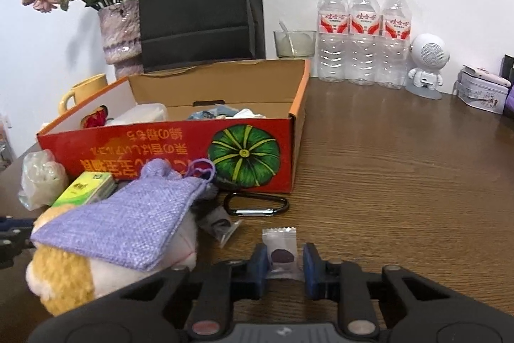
Based on the photo, the length of the carabiner located at (247, 210) is estimated at 5 cm.
Between the cardboard box located at (253, 154) and the purple knitted pouch located at (127, 230), the object deeper in the scene is the cardboard box.
Measured from the camera, the carabiner located at (247, 210) is 21 cm away.
